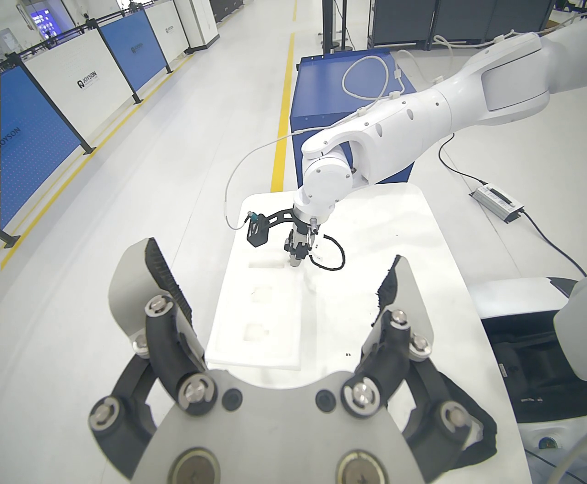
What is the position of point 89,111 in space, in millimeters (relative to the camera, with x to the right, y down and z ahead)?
(-2529, -1783, 2696)

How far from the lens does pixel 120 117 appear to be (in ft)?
10.751

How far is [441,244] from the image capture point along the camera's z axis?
571 millimetres

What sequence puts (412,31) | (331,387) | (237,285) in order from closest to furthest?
(331,387) → (237,285) → (412,31)

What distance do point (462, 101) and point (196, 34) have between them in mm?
6785

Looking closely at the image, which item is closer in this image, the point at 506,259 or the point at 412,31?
the point at 506,259

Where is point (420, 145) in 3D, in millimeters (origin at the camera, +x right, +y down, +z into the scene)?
(207, -148, 314)

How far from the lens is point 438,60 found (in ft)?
9.092

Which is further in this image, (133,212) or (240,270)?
(133,212)

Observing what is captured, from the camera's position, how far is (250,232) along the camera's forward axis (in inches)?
17.68

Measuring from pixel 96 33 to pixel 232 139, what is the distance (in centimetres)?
273.3

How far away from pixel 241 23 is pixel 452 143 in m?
7.154

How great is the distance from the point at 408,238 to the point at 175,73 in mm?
5634

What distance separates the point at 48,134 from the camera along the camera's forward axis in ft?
7.212

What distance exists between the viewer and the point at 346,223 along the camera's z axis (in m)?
0.661

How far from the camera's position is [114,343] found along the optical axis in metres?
1.185

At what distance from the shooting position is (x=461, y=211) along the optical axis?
4.437 feet

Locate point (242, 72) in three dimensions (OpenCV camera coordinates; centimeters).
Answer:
(-63.2, -287.3, 351.0)

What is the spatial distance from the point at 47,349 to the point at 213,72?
451.5 cm

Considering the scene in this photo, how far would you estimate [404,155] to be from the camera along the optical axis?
1.058ft

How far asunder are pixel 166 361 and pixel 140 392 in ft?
0.057

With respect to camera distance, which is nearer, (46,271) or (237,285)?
(237,285)

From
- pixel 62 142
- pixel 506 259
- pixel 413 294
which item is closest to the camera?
pixel 413 294
